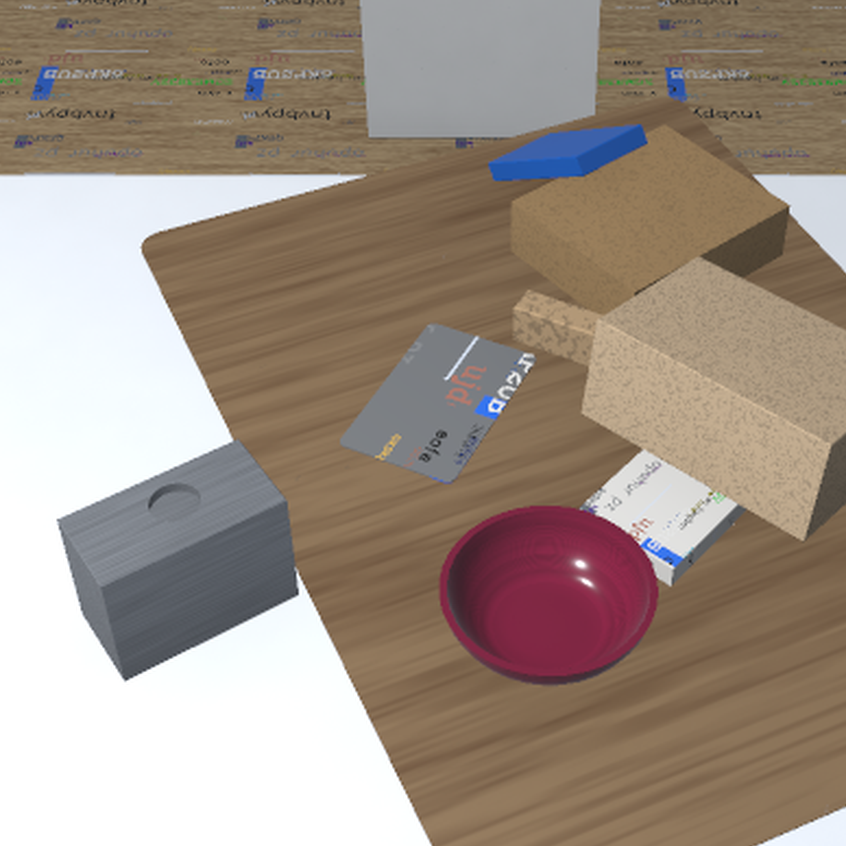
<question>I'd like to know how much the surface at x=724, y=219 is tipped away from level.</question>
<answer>around 0 deg</answer>
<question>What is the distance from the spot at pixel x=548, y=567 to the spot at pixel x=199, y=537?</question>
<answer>around 137 mm</answer>
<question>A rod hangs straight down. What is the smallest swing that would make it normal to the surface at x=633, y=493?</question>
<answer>around 0 deg</answer>
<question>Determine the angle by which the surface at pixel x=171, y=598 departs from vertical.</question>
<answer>around 0 deg</answer>
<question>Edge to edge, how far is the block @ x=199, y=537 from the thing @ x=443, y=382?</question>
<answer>around 58 mm</answer>
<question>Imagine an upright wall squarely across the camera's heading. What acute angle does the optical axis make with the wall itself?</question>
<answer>around 45 deg</answer>
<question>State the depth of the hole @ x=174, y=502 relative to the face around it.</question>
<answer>around 4 mm</answer>
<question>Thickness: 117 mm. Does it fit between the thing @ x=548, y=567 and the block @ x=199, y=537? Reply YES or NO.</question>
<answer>NO</answer>
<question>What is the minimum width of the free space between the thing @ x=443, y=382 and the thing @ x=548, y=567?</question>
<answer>around 51 mm</answer>
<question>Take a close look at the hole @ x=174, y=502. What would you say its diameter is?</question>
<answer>around 19 mm</answer>
